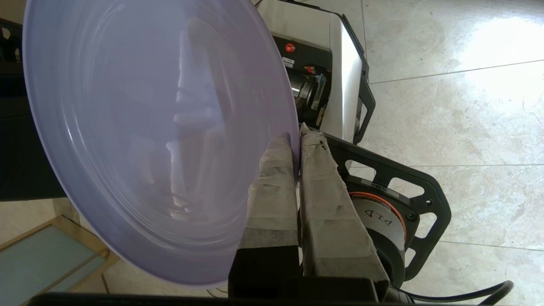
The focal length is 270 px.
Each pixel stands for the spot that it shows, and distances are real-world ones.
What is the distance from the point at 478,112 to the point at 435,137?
146 mm

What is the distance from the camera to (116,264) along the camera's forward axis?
2.140 m

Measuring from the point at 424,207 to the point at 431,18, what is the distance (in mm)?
805

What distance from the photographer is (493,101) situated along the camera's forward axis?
860 mm

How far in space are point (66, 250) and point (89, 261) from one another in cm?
23.7

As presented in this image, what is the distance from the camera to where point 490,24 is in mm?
800

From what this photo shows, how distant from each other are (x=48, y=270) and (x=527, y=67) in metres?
2.768

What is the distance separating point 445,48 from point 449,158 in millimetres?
375

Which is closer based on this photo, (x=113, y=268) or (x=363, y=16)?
(x=363, y=16)

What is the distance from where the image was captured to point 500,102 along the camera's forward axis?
854 mm

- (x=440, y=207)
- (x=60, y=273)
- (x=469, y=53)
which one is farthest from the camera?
(x=60, y=273)

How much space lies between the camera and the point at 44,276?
184.3 cm

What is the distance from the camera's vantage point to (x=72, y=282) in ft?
6.009

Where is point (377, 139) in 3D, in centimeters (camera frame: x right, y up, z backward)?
(40.3, 5.7, -106.0)

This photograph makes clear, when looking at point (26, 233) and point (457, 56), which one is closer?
point (457, 56)

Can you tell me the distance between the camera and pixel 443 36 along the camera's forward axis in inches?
33.80

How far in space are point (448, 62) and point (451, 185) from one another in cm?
44.2

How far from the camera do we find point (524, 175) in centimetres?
89.4

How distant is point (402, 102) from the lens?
97.6 cm

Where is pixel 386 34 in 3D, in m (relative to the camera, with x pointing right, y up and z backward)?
(0.384, 0.406, -0.922)

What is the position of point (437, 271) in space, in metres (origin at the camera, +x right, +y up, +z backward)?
(0.688, -0.489, -1.136)

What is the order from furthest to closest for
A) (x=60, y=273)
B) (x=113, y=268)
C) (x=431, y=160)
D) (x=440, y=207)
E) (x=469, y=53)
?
(x=113, y=268) → (x=60, y=273) → (x=431, y=160) → (x=469, y=53) → (x=440, y=207)
